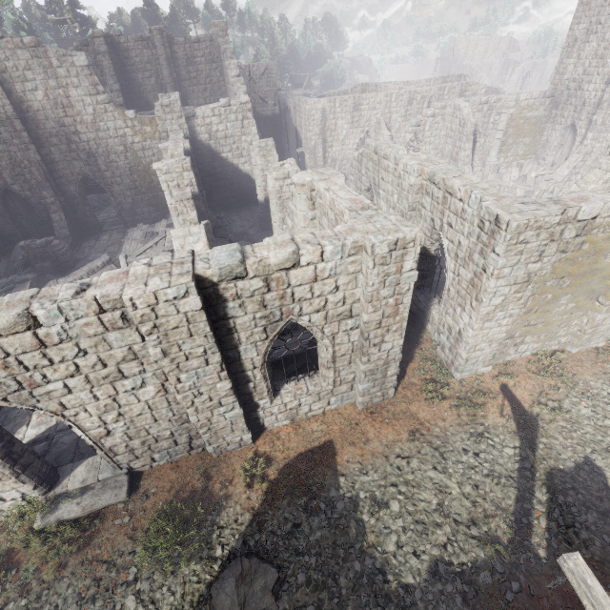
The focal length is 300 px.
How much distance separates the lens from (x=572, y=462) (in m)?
8.51

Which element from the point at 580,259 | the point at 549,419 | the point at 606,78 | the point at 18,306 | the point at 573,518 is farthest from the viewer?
the point at 606,78

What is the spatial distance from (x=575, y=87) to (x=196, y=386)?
34.6 metres

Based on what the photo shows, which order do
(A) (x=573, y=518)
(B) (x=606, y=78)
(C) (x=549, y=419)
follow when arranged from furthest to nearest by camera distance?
(B) (x=606, y=78)
(C) (x=549, y=419)
(A) (x=573, y=518)

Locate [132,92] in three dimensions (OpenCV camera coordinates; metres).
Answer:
(-14.95, -18.33, 26.36)

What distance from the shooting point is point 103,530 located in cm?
828

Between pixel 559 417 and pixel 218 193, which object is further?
pixel 218 193

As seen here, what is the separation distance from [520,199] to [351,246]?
5168 mm

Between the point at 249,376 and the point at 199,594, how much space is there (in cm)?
500

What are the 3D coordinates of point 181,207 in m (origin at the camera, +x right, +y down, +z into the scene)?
(-5.61, -4.44, 13.87)

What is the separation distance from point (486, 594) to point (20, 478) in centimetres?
1164

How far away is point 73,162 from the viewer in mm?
20469

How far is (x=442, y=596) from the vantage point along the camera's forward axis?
6.64 metres

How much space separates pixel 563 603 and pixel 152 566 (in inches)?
363

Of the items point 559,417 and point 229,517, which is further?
point 559,417

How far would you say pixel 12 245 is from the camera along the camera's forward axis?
22.3 meters

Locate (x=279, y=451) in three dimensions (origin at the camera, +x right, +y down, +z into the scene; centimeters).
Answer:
(-79, 460, 959)

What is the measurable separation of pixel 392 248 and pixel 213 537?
28.0 ft

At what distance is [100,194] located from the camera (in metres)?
28.7

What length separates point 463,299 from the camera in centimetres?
975

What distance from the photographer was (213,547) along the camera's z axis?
25.4 ft

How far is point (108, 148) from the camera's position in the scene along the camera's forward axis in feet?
67.5
